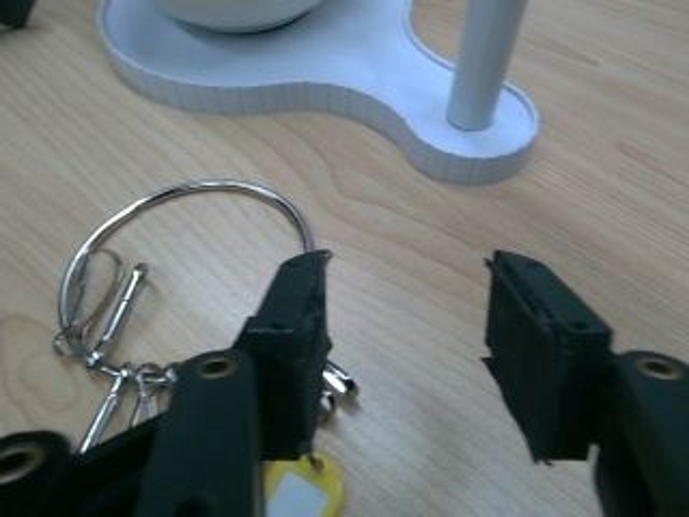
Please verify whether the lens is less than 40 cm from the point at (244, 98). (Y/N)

Y

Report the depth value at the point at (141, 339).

15.8 cm

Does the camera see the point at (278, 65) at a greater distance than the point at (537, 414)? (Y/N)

Y

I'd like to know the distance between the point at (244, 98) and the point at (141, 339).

11.8 cm

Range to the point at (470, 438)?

13.5 cm

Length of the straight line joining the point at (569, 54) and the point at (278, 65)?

15.5 cm

